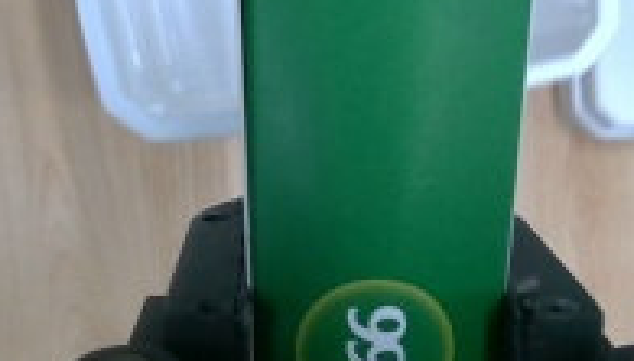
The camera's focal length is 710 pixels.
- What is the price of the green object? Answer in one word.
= Unknown
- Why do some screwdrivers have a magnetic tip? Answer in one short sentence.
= A magnetic tip holds a steel screw in place so it is less likely to fall off while being driven.
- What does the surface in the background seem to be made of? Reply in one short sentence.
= It seems to be made of light-coloured wood, or something with a wood-grain finish.
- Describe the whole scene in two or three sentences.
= A green box with a round emblem and pale lettering is held between two black gripper fingers. Behind it, blurry white containers sit on a light surface with a wood-grain look.
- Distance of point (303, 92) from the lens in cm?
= 7.5
